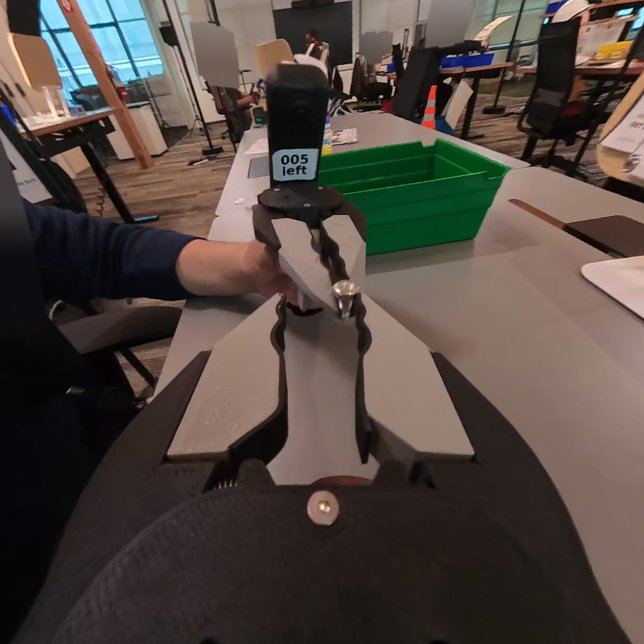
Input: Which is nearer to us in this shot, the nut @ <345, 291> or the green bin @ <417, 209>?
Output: the nut
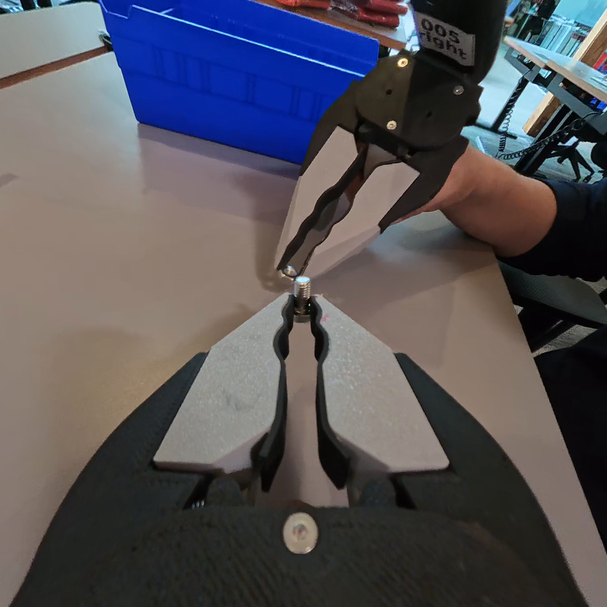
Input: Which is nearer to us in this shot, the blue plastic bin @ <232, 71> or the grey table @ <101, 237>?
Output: the grey table
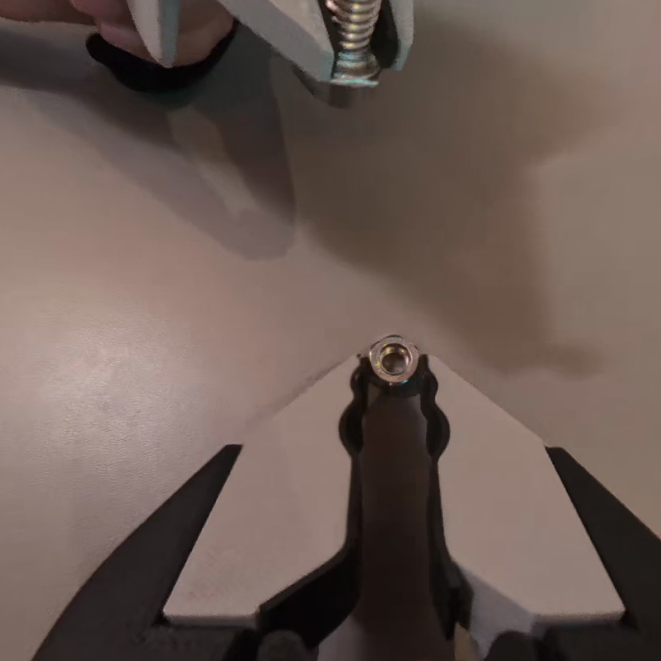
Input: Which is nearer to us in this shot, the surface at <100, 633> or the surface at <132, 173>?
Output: the surface at <100, 633>
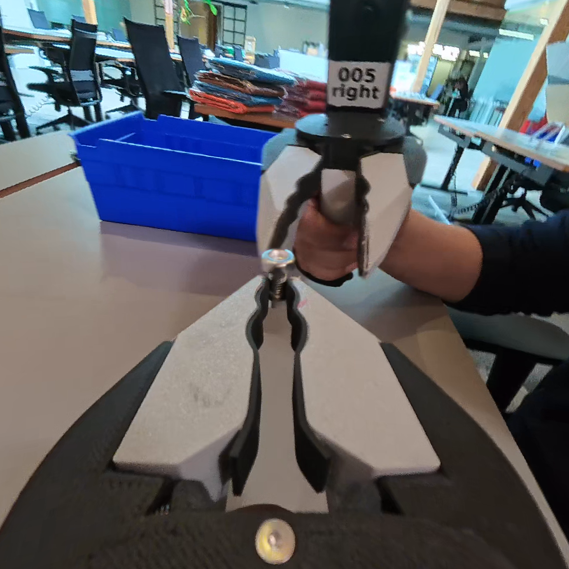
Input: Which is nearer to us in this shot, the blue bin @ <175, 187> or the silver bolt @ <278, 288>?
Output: the silver bolt
